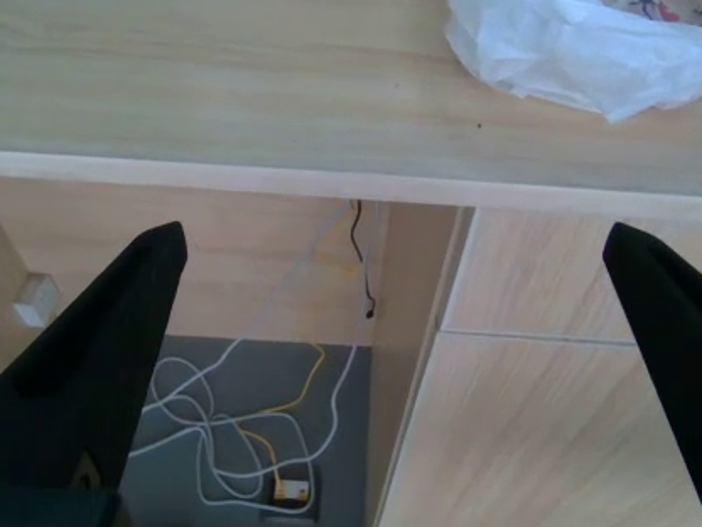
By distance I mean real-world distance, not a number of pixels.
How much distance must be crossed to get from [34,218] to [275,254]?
1.483ft

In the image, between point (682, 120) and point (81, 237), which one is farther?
point (81, 237)

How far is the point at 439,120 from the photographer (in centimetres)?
35.6

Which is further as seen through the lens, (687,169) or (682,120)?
(682,120)

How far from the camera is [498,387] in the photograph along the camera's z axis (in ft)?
1.634

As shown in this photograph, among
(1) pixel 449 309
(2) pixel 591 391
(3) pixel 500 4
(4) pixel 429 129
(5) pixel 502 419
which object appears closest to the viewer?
(3) pixel 500 4

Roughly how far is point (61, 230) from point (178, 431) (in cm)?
48.3

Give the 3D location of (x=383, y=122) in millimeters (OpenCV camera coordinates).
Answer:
(21, -89, 352)

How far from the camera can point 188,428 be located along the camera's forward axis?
121.0cm

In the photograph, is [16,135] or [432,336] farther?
[432,336]

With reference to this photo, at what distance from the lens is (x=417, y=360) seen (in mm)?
493

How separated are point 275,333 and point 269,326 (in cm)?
3.2

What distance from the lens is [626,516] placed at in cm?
74.3

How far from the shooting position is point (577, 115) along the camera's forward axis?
1.204ft

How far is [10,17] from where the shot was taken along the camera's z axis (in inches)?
16.80

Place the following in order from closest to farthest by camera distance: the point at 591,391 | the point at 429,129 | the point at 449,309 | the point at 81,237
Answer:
the point at 429,129 < the point at 449,309 < the point at 591,391 < the point at 81,237

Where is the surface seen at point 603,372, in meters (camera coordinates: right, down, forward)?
(0.215, 0.093, 0.470)

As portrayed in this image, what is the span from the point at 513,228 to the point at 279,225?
740 mm

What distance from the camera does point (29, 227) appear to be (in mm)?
1061

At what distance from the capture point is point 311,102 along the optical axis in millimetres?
364

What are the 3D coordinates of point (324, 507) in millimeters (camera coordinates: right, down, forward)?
(-52, 492, 1126)

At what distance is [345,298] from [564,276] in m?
0.839

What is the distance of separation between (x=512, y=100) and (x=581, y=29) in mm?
79
